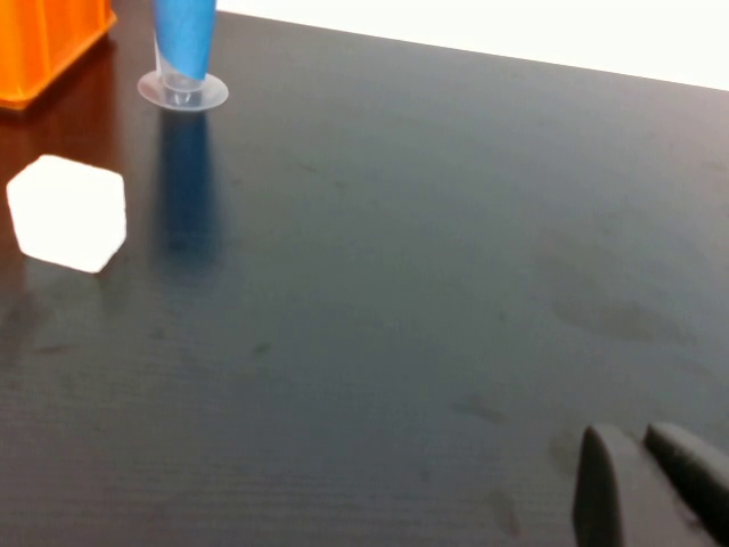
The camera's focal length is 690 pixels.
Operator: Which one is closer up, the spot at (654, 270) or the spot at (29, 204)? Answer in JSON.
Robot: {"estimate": "spot at (29, 204)"}
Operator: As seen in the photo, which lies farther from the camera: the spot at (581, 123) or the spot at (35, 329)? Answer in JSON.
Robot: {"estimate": "spot at (581, 123)"}
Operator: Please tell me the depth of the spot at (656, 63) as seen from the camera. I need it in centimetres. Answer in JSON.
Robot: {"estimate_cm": 68}
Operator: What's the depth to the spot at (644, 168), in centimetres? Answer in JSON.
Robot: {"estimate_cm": 54}
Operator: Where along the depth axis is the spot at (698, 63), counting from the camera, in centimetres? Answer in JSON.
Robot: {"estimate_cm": 69}
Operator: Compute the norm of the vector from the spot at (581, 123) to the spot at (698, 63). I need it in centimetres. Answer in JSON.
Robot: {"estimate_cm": 21}
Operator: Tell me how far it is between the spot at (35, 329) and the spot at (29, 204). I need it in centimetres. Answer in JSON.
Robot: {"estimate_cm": 6}
